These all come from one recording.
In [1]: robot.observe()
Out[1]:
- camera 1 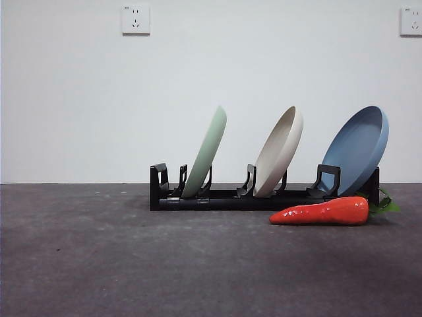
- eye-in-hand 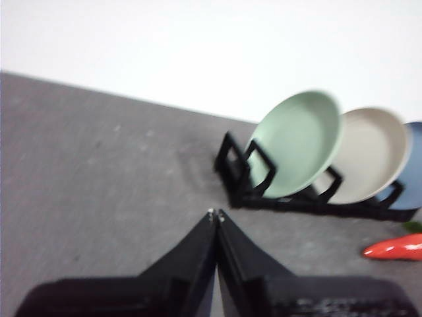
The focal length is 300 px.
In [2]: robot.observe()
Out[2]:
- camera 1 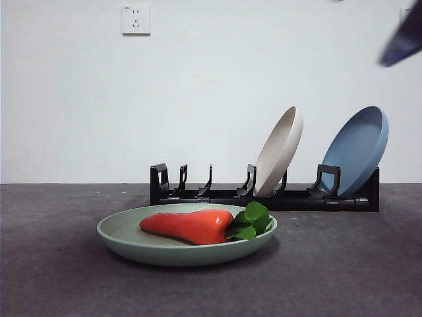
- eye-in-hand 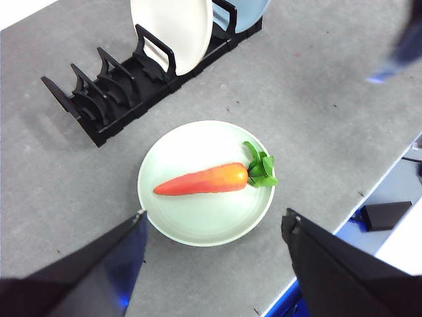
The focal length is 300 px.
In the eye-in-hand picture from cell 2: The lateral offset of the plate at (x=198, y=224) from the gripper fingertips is 2.5 cm to the left.
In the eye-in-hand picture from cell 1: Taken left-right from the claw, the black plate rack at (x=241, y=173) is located 3.9 cm to the right.
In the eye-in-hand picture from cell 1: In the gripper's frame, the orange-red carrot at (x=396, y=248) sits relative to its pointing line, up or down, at 22.1 cm down.
